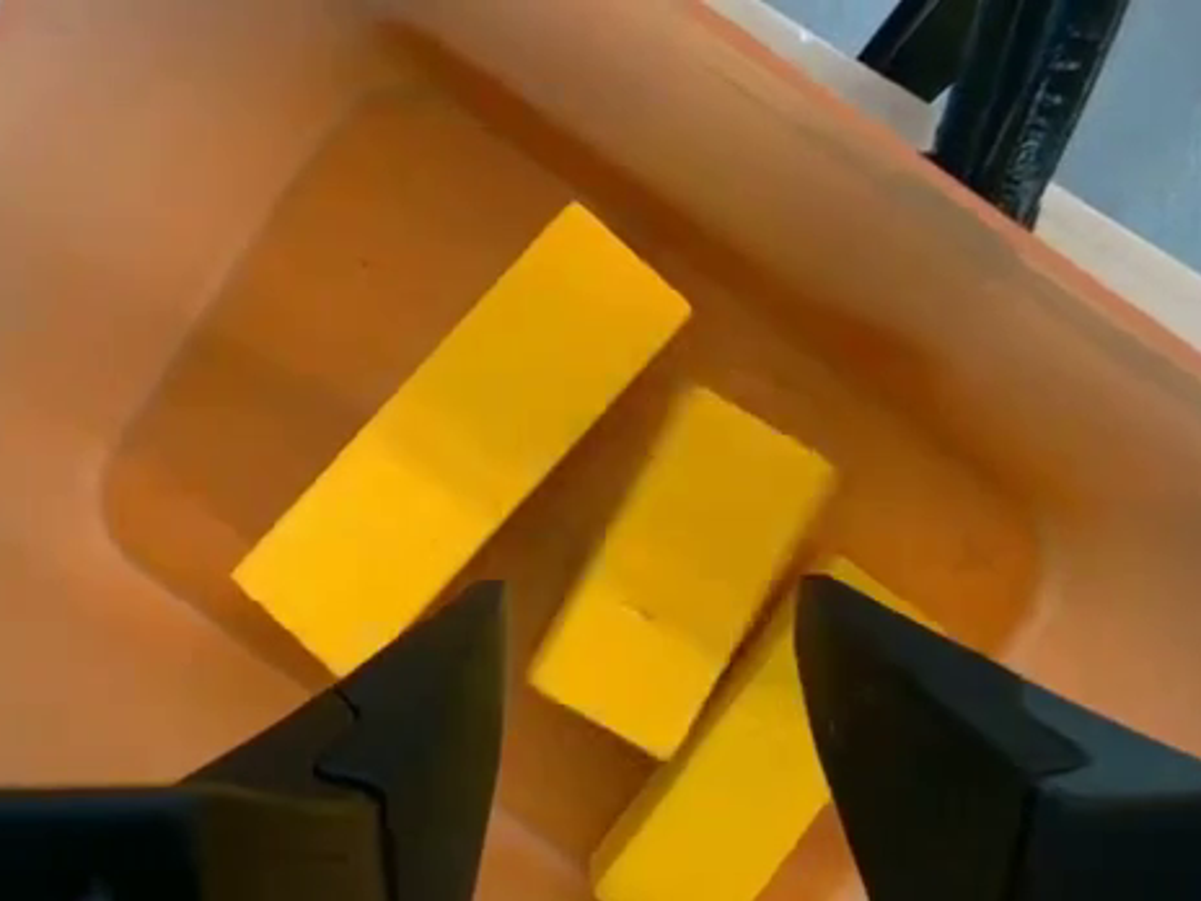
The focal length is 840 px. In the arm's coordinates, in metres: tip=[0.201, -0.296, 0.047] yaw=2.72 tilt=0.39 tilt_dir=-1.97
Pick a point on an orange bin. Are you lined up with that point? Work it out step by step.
Orange bin: at (45, 389)
Spot straight below the gripper: (641, 579)
Offset right in the picture: about -0.107 m
Offset up in the picture: about 0.033 m
Picture right, in the arm's axes = (cos(yaw), sin(yaw)) = (cos(2.72), sin(2.72)) = (-0.912, 0.409)
Picture up, in the arm's axes = (-sin(yaw), cos(yaw)) = (-0.409, -0.912)
Move = offset right * picture right + offset up * picture up = -0.107 * (-0.912, 0.409) + 0.033 * (-0.409, -0.912) = (0.084, -0.074) m
New position = tip + move = (0.201, -0.296) + (0.084, -0.074) = (0.285, -0.370) m
Length of the move = sqrt(0.084^2 + (-0.074)^2) = 0.112 m
Lined up (within 0.02 m)? 0.112 >= 0.02, so no
